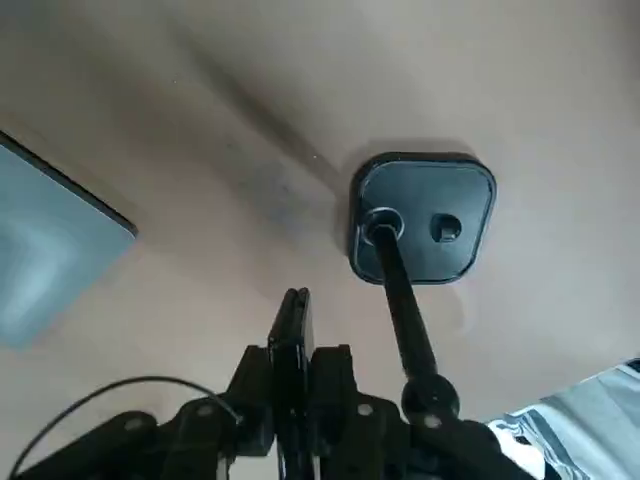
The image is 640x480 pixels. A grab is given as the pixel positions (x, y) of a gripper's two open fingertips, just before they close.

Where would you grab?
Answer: [[384, 319], [459, 362]]

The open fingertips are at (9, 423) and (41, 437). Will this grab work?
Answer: No

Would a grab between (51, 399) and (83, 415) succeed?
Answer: Yes

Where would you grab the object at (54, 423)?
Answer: [[57, 402], [79, 412]]

